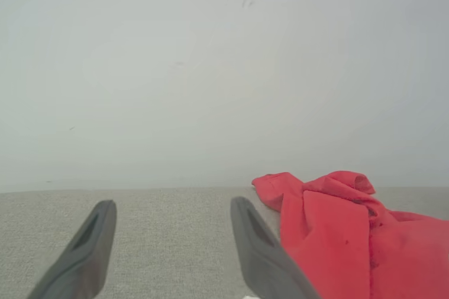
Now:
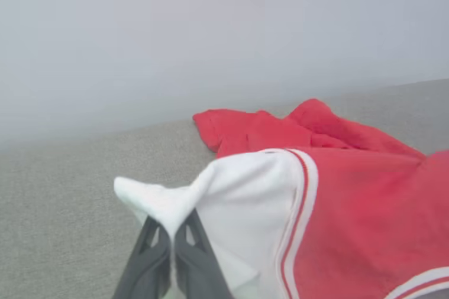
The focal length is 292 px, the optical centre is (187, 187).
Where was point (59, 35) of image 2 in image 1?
[146, 107]
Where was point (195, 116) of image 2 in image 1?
[254, 180]
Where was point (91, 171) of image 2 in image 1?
[150, 208]
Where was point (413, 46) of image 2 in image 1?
out of view
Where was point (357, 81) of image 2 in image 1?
[418, 185]
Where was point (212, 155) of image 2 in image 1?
[265, 212]
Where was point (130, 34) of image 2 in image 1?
[203, 114]
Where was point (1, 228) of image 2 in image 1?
[59, 237]
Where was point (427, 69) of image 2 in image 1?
out of view
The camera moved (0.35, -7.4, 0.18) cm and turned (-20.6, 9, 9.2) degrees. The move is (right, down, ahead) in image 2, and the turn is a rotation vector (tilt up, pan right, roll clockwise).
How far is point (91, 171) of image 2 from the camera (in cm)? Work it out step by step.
In image 1: (150, 208)
Lens distortion: small
With the camera's turn undone = (150, 208) rotated by (20.6, -9, -9.2) degrees = (95, 110)
Shift in y = 110 - 171 = -61 px
Pixels from centre = 110 - 187 = -77 px
Depth = (focal length * move down - pixels from centre * move ahead) / shift = (292 * (-7.4) - (-77) * 0.18) / (-61) = (-2160.8 - (-13.86)) / (-61) = -2146.94 / (-61) = 35.2 cm
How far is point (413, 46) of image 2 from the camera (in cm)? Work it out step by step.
In image 1: out of view, so can't triangulate
Estimated depth ≈ 62.2 cm
